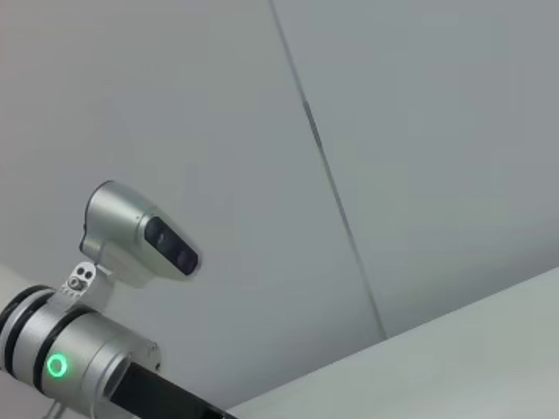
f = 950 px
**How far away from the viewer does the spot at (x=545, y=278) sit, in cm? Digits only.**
89.1

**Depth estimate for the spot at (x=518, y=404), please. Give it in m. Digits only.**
0.648

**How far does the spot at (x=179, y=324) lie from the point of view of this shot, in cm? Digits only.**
90.7

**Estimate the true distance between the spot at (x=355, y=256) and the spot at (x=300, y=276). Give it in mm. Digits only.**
59

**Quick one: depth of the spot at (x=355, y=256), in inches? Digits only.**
36.8

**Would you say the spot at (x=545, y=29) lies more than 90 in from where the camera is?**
no

